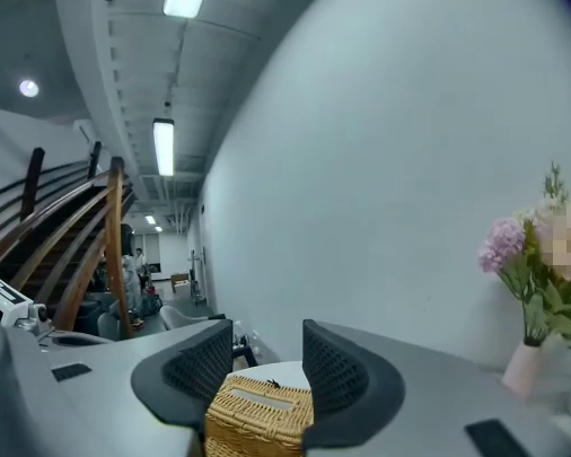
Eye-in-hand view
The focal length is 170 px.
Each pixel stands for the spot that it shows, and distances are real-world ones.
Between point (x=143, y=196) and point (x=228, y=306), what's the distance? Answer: Measured in 3D, the distance from point (x=143, y=196) to point (x=228, y=306) is 3.62 meters.
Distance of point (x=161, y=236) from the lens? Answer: In camera coordinates, point (x=161, y=236) has a depth of 3.74 meters.
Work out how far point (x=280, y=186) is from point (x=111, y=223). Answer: As the crow flies, point (x=280, y=186) to point (x=111, y=223) is 2.24 meters.
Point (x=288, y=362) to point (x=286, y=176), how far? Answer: Taking depth into account, point (x=288, y=362) and point (x=286, y=176) are 0.70 meters apart.
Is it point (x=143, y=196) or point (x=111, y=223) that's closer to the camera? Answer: Between point (x=143, y=196) and point (x=111, y=223), the one closer to the camera is point (x=111, y=223).
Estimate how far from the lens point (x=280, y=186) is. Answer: Seen from the camera, point (x=280, y=186) lies at a depth of 0.81 meters.
